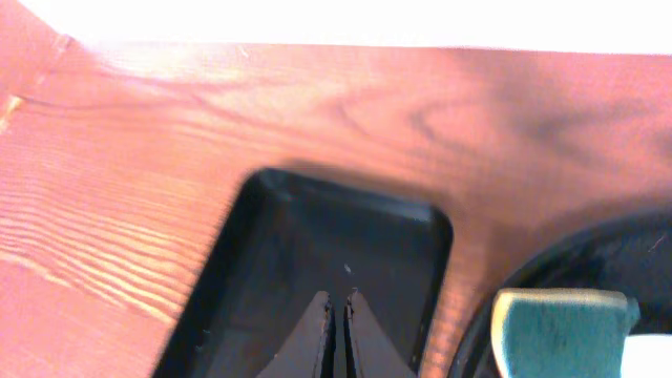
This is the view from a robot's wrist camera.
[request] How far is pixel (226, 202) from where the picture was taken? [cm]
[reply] Estimated at 35 centimeters.
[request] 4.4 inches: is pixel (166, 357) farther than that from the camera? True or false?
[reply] True
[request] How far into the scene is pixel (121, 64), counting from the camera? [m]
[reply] It's about 0.50 meters away.
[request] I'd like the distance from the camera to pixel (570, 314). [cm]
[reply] 19 centimeters from the camera.
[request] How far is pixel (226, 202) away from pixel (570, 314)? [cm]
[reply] They're about 30 centimeters apart.
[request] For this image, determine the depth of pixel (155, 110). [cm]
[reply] 44 centimeters from the camera.
